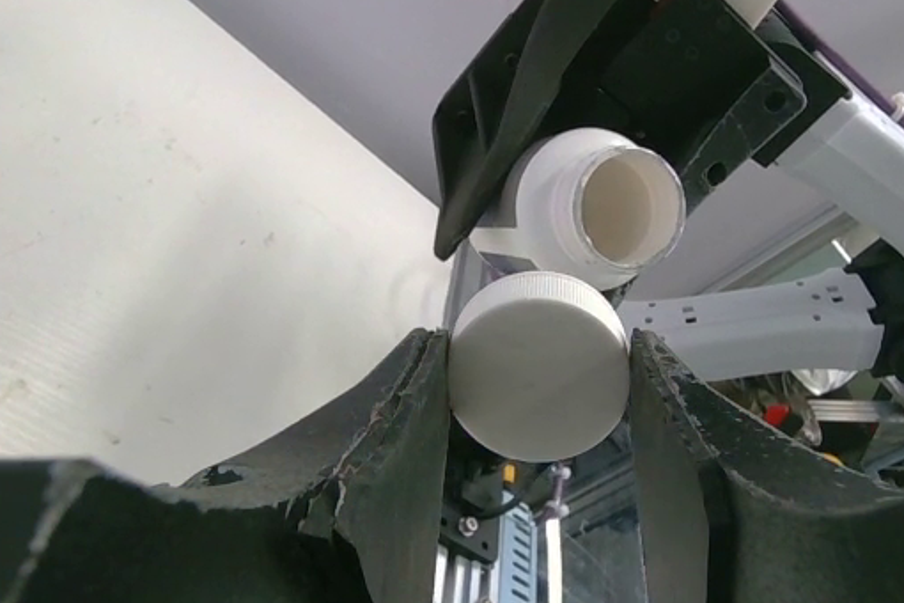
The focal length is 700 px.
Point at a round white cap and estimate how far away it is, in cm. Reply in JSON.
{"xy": [537, 373], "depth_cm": 14.0}
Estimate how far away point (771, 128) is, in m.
0.250
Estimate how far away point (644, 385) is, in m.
0.115
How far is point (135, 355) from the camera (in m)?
0.384
